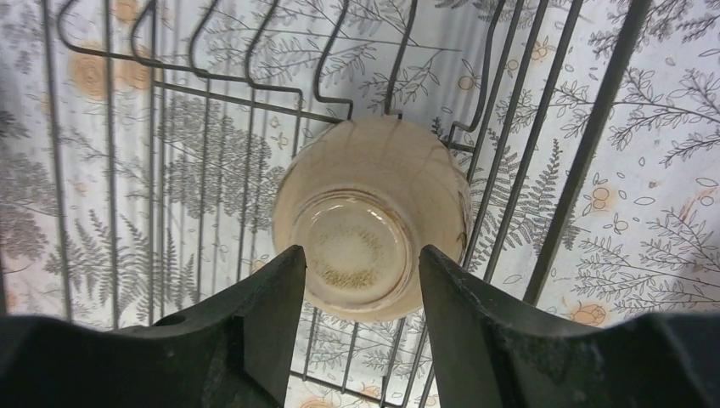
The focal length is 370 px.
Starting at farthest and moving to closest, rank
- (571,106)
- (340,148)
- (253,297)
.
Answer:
1. (571,106)
2. (340,148)
3. (253,297)

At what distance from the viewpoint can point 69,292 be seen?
1.093ft

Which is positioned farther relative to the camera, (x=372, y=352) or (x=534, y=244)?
(x=372, y=352)

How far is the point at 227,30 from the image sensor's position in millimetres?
240

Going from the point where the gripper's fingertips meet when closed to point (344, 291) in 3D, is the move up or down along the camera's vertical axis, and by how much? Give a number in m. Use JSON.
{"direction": "down", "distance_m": 0.021}

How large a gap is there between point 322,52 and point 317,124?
0.148 ft

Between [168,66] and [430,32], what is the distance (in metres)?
0.181

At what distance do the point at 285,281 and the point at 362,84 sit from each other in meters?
0.158

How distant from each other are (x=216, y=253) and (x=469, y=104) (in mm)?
216

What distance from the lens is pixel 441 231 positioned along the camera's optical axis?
171 mm

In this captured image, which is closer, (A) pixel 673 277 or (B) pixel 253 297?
(B) pixel 253 297

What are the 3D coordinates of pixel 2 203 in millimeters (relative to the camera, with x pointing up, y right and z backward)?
(4, -316, -319)

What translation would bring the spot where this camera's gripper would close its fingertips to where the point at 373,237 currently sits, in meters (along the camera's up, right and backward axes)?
(0.005, 0.005, -0.012)

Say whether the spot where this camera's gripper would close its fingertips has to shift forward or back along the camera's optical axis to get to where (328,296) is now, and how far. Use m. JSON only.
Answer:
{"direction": "forward", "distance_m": 0.026}

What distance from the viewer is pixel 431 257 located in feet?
0.416

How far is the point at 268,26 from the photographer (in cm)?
23.4

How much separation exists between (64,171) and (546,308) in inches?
15.14

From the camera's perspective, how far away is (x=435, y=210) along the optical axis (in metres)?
0.170

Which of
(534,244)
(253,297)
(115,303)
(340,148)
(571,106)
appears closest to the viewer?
(253,297)

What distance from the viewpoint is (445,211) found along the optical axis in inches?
6.83

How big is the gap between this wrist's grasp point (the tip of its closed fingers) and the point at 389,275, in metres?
0.024

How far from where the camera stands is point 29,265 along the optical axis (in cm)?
33.3

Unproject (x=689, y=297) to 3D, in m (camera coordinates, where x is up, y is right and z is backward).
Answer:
(-0.056, 0.205, -0.228)

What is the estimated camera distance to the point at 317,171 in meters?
0.171

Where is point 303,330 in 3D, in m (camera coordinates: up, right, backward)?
(-0.097, -0.048, -0.292)

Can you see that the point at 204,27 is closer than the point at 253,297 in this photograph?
No
